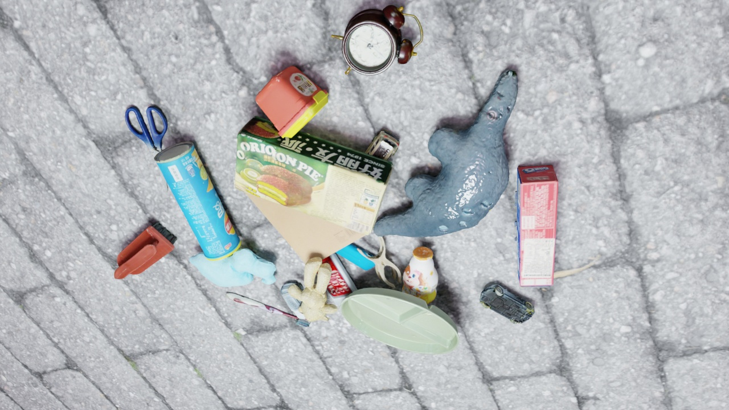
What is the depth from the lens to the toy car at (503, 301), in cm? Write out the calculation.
Opposite edges: (482, 290), (531, 317)
True span across the view ≈ 10.1 cm
Apparent span = √((531 − 482)² + (317 − 290)²) = 56 px
Focal length ≈ 520 px
Depth = focal length × true span ÷ apparent span = 520 × 10.1 ÷ 56 = 93.8 cm
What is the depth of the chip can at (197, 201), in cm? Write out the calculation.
Opposite edges: (171, 146), (226, 257)
True span across the view ≈ 22.0 cm
Apparent span = √((226 − 171)² + (257 − 146)²) = 124 px
Depth = focal length × true span ÷ apparent span = 520 × 22.0 ÷ 124 = 92.3 cm
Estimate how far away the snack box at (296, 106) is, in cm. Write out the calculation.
Opposite edges: (280, 136), (325, 91)
True span across the view ≈ 9.5 cm
Apparent span = √((325 − 280)² + (136 − 91)²) = 64 px
Depth = focal length × true span ÷ apparent span = 520 × 9.5 ÷ 64 = 77.2 cm
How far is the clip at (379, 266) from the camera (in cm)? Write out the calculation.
Opposite edges: (362, 250), (392, 287)
True span across the view ≈ 8.7 cm
Apparent span = √((392 − 362)² + (287 − 250)²) = 48 px
Depth = focal length × true span ÷ apparent span = 520 × 8.7 ÷ 48 = 94.2 cm
